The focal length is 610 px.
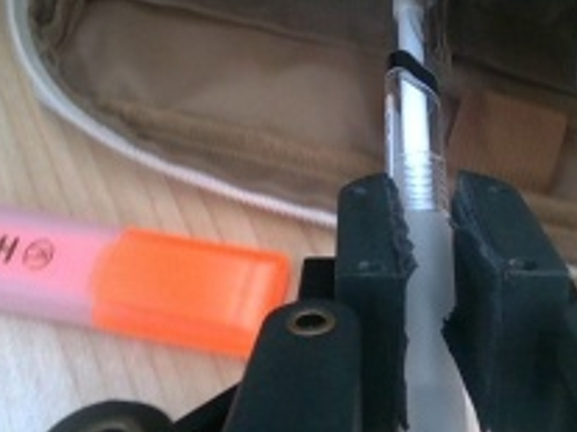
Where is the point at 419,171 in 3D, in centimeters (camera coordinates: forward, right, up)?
(9.4, 2.1, 0.7)

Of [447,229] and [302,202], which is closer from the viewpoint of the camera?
[447,229]

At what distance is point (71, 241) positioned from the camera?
5.90 inches

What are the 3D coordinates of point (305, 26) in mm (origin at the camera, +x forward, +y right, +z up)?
(169, 5, 53)

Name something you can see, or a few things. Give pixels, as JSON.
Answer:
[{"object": "clear pen", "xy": [416, 73]}]

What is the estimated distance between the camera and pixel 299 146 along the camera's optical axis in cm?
15.4

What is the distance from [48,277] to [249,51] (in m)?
0.077

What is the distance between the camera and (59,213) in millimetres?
168

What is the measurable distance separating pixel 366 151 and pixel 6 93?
0.110 meters

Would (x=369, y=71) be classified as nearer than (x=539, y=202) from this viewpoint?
No

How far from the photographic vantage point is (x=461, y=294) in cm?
8.4

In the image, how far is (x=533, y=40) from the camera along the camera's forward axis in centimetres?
15.1

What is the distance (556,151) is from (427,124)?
2.13 inches

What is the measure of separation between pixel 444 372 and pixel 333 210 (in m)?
0.066

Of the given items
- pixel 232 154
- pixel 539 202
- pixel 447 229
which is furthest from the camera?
pixel 232 154

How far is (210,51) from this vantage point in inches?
6.78

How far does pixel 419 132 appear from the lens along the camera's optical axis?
0.315 feet

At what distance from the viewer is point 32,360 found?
0.152 meters
